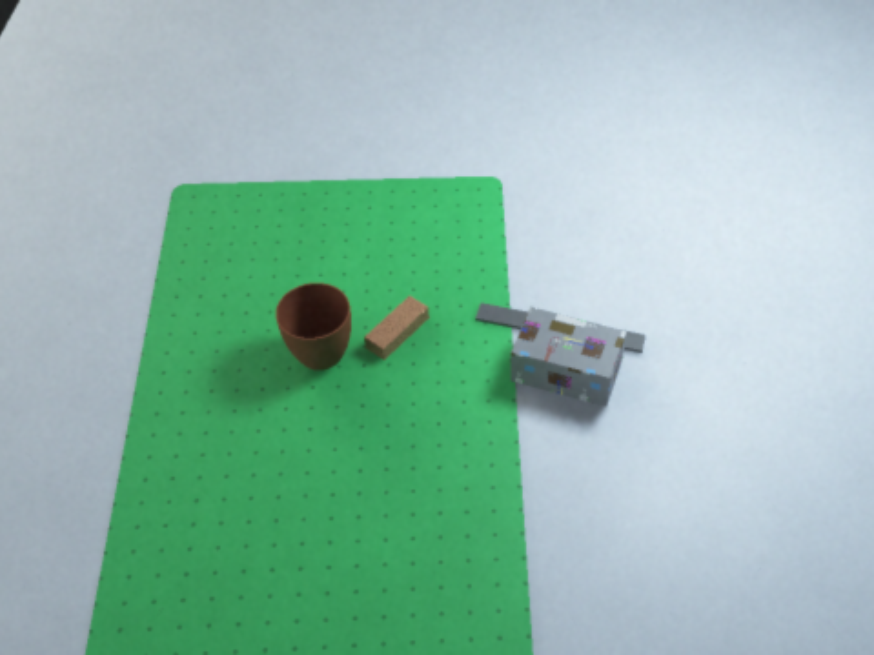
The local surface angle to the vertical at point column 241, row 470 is 90 degrees.
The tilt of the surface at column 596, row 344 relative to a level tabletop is 0 degrees.
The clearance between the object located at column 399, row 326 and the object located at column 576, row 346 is 10 centimeters.
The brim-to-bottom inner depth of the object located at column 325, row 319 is 6 centimeters.
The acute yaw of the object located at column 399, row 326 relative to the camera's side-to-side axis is 50 degrees.
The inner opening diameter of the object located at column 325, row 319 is 6 centimeters.
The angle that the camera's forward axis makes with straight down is 39 degrees.
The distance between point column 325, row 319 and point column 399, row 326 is 7 centimeters.
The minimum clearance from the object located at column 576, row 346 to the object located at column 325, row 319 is 15 centimeters.
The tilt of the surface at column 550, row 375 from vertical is 0 degrees.
